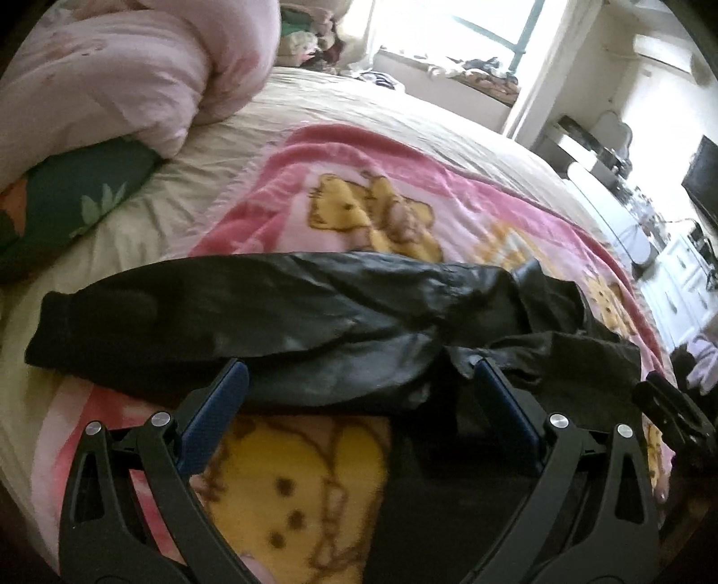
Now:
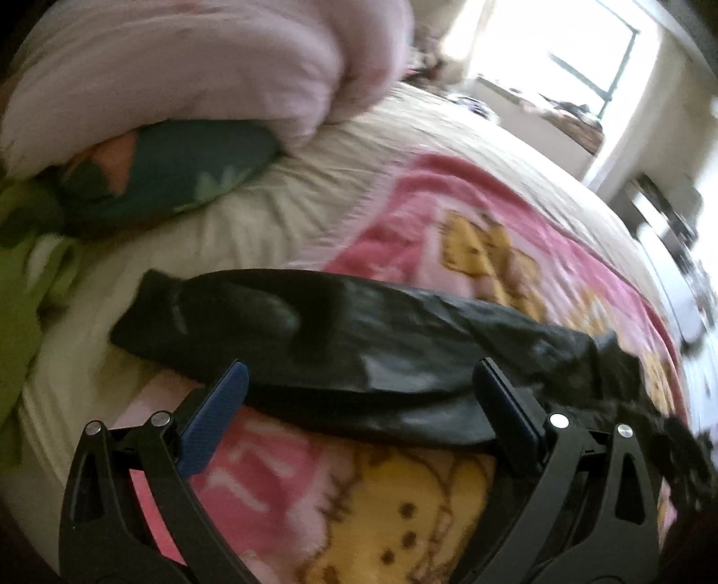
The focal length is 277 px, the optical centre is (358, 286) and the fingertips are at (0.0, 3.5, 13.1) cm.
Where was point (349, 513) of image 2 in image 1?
[224, 492]
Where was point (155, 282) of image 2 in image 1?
[51, 303]
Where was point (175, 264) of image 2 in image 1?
[70, 284]
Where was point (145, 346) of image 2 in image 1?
[49, 359]
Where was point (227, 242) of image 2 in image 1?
[111, 253]
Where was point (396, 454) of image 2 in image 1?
[261, 425]
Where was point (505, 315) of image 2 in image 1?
[378, 261]
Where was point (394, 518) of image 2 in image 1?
[272, 496]
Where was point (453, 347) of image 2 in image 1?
[313, 303]
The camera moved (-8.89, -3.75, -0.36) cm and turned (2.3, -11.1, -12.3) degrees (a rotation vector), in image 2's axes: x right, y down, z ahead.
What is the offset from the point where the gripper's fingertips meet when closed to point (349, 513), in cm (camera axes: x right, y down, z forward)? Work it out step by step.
Same point in image 1: (224, 492)
Lens distortion: too large to triangulate
Depth by eye ≈ 15.3 cm
Right of the camera ≈ -0.7 cm
Down from the camera ≈ 16.7 cm
From the fingertips = (right, down, depth) − fingertips = (-0.7, 16.7, 15.3) − (0.0, 3.5, 13.1) = (-0.7, 13.2, 2.2) cm
If I closed now, would that point be between the fingertips? no
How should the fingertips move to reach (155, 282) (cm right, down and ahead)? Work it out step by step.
Same point in image 1: (51, 303)
Lens distortion: too large to triangulate
Depth by eye ≈ 21.1 cm
Right of the camera ≈ -19.3 cm
Down from the camera ≈ -0.3 cm
From the fingertips = (right, down, depth) − fingertips = (-19.3, -0.3, 21.1) − (0.0, 3.5, 13.1) = (-19.3, -3.8, 8.0) cm
If I closed now, would that point be between the fingertips? no
